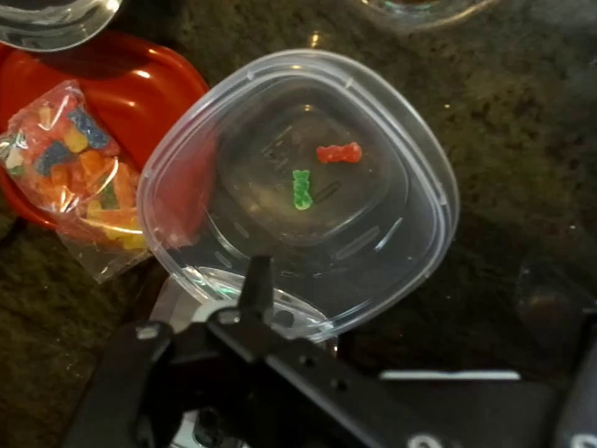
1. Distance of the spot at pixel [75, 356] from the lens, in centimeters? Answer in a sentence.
In camera coordinates, the spot at pixel [75, 356] has a depth of 44.6 centimeters.
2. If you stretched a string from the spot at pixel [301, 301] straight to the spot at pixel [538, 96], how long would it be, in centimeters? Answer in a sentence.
The estimated distance from the spot at pixel [538, 96] to the spot at pixel [301, 301] is 20.7 centimeters.
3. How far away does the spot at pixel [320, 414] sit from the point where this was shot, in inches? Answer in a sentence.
The spot at pixel [320, 414] is at a depth of 3.1 inches.
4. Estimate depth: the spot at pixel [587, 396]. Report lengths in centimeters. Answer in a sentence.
The spot at pixel [587, 396] appears at a camera distance of 7.9 centimeters.
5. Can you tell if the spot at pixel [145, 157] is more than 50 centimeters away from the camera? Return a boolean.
False
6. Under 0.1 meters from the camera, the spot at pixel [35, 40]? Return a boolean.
False
